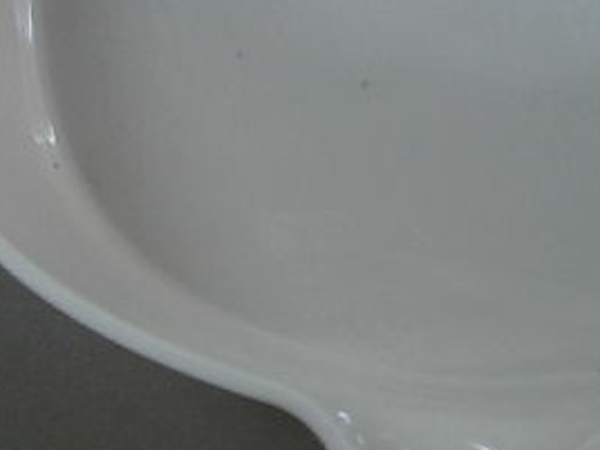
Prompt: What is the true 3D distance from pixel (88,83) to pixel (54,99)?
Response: 0.8 cm.

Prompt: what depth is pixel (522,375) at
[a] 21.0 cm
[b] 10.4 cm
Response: a

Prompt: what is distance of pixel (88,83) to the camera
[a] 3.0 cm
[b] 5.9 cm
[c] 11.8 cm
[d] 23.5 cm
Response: d

